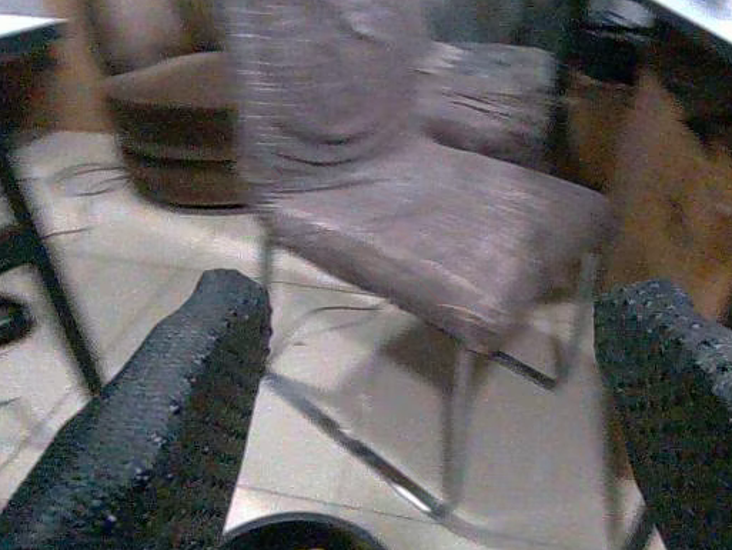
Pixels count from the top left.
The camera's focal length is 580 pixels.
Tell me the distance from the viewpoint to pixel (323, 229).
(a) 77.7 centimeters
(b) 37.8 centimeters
a
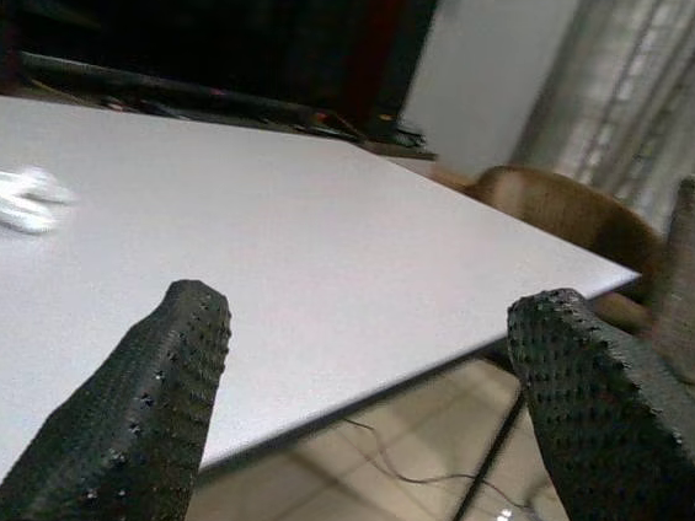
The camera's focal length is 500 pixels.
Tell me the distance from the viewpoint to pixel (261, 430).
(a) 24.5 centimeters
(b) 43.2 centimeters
a
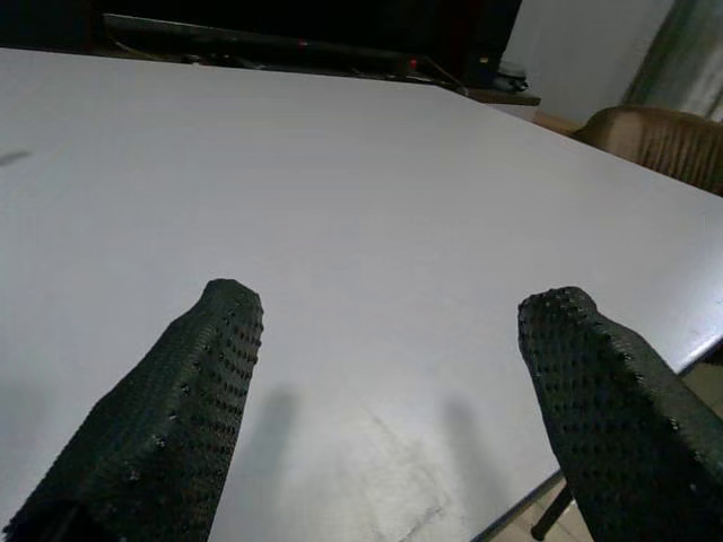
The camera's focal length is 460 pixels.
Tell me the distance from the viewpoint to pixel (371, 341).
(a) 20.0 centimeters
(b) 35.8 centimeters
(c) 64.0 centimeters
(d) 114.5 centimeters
a
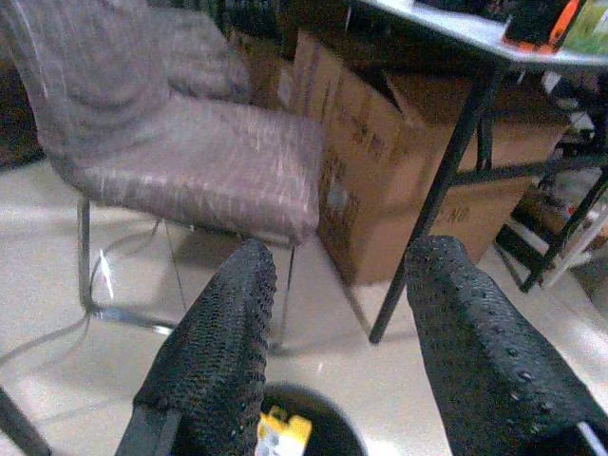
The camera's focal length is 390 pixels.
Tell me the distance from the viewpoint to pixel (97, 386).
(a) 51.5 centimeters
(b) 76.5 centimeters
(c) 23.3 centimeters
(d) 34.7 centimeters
b
